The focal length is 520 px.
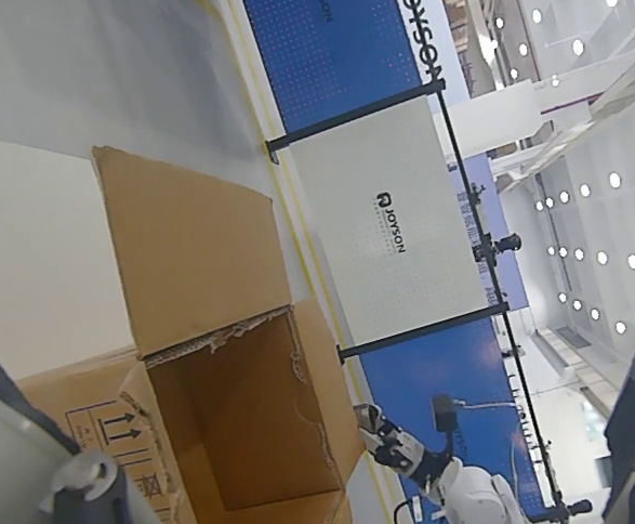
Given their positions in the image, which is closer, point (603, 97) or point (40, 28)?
point (40, 28)

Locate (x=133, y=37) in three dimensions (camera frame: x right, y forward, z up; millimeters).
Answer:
(-717, 2238, 878)

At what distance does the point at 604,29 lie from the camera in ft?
18.749

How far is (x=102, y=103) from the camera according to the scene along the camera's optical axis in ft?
6.133

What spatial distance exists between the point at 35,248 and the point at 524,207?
708.1cm

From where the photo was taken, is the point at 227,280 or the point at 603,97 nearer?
the point at 227,280

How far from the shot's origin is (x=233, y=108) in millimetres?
3070

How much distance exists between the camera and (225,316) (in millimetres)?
404

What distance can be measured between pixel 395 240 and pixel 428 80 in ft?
3.139

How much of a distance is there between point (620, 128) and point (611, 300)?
2.232 metres

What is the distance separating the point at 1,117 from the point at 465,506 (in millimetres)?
1409

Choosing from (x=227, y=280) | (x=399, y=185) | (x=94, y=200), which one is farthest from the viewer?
(x=399, y=185)

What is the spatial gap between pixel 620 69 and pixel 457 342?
4.088 metres

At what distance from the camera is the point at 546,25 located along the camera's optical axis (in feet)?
21.691

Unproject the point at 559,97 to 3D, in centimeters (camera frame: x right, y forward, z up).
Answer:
(258.5, 545.7, 177.2)

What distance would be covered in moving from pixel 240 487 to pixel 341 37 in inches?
122.46

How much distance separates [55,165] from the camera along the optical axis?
554 mm

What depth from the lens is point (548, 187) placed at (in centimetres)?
677.6

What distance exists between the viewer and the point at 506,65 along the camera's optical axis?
6.850 meters

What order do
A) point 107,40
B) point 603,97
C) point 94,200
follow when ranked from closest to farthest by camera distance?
point 94,200, point 107,40, point 603,97

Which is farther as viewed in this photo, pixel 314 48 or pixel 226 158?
pixel 314 48

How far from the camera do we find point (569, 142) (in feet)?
20.712

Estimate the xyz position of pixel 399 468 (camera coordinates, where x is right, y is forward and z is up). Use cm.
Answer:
(12.3, 75.2, -31.3)
